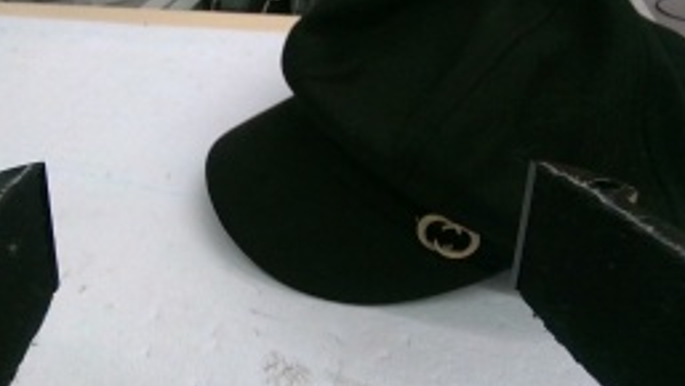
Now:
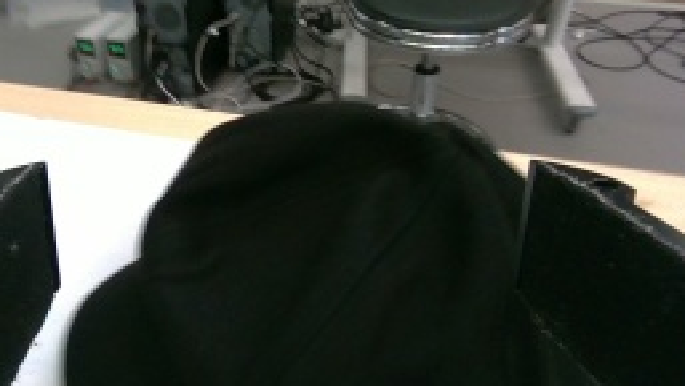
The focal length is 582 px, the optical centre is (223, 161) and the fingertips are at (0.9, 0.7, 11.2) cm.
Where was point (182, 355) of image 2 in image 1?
[338, 129]
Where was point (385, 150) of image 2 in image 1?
out of view
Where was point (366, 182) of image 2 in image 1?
out of view
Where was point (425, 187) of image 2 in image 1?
out of view
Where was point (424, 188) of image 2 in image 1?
out of view
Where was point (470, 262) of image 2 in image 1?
[608, 45]
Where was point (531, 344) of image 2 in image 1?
[676, 110]
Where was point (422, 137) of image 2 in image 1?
out of view
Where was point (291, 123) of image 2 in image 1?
out of view
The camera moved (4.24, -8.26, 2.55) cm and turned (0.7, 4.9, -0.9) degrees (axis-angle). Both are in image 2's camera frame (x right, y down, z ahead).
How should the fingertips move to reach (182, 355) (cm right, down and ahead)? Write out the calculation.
Match in image 1: (338, 129)
Lens distortion: small
Without the rotation = (338, 129) rotated by (-0.7, -4.9, 0.9) degrees = (287, 138)
Parallax in y = 138 − 355 = -217 px
Pixels from centre = 138 − 161 = -23 px
Depth = (focal length × move down − pixels from centre × move ahead) ÷ parallax = (582 × (-8.26) − (-23) × 2.55) ÷ (-217) = (-4807.32 − (-58.65)) ÷ (-217) = -4748.67 ÷ (-217) = 21.9 cm
Right of the camera = (x − centre x) × depth ÷ focal length = (182 − 223) × 21.9 ÷ 582 = -1.5 cm
Down from the camera = (y − centre y) × depth ÷ focal length = (355 − 161) × 21.9 ÷ 582 = 7.3 cm
Offset = (right, down, depth) − fingertips = (-1.5, 7.3, 21.9) − (0.9, 0.7, 11.2) = (-2.4, 6.6, 10.7) cm
Between the fingers? no
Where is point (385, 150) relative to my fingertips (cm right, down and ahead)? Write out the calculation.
Match in image 1: out of view, so can't triangulate
Estimated depth ≈ 26.4 cm
Right of the camera = (x − centre x) × depth ÷ focal length = (385 − 223) × 26.4 ÷ 582 = 7.3 cm
Down from the camera = (y − centre y) × depth ÷ focal length = (150 − 161) × 26.4 ÷ 582 = -0.5 cm
Offset = (right, down, depth) − fingertips = (7.3, -0.5, 26.4) − (0.9, 0.7, 11.2) = (6.4, -1.2, 15.2) cm
Between the fingers? no
